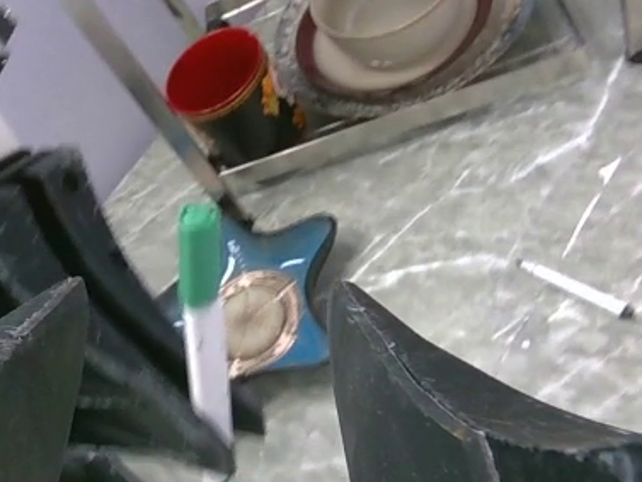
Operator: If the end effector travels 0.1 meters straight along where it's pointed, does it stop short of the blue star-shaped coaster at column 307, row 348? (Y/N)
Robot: Y
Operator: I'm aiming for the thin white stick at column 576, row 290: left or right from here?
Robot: right
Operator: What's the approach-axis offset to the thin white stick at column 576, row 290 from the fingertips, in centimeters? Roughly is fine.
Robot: 19 centimeters
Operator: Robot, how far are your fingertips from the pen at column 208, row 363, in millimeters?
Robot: 71 millimeters
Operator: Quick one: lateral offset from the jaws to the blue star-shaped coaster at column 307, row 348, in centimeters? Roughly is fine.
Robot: right 7 centimeters
